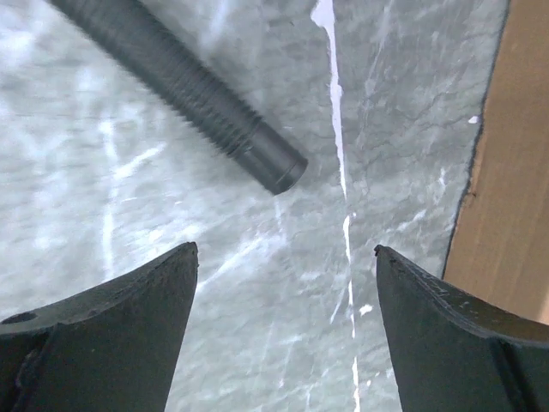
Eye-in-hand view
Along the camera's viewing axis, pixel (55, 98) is 6.8 inches out.
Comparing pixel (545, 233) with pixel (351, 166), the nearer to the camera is pixel (545, 233).
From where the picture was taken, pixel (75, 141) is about 7.0 inches away.
